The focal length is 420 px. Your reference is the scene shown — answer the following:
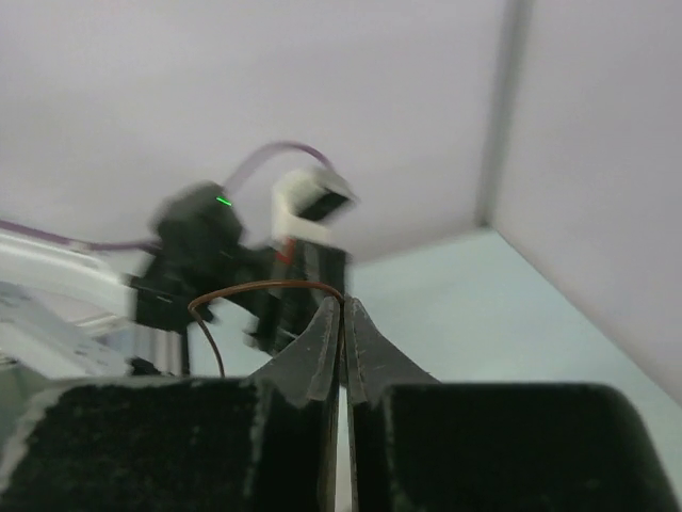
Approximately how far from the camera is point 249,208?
0.817 meters

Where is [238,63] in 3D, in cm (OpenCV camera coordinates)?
(-17.2, -31.1, 66.0)

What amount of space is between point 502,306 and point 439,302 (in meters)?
0.118

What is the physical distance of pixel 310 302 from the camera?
13.18 inches

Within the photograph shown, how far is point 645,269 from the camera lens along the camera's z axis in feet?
2.068

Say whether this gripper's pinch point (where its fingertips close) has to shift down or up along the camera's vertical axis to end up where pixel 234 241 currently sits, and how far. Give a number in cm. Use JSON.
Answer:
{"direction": "up", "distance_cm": 3.3}

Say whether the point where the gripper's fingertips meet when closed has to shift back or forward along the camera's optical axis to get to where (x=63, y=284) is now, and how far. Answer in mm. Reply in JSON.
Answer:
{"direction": "forward", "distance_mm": 255}

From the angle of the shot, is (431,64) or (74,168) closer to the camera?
(74,168)

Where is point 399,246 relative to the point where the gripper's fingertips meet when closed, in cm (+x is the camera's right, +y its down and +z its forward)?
(12.7, -4.5, 84.0)

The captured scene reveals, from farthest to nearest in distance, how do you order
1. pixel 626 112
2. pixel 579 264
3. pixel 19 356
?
1. pixel 579 264
2. pixel 626 112
3. pixel 19 356

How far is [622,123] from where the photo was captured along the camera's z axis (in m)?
0.610

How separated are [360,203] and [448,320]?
0.301m

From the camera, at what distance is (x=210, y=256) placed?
0.377m

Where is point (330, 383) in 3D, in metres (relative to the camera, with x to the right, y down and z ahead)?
(-0.003, 0.023, 0.077)

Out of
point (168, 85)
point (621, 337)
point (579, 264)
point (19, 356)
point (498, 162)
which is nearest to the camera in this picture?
point (19, 356)

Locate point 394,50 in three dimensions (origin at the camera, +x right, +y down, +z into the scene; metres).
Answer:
(0.085, -0.361, 0.720)

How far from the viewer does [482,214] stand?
1002 mm

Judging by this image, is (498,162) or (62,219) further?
(498,162)

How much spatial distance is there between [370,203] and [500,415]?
871mm

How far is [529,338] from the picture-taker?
2.404 ft

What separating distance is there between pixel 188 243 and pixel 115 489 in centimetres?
36.7

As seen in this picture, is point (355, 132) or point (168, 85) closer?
point (168, 85)

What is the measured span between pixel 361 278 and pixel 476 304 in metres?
0.241

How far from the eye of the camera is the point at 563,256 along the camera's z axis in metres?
0.793

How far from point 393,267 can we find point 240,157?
0.392 meters

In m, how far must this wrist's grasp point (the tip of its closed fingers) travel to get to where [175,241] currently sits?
0.278

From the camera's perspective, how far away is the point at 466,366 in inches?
27.55
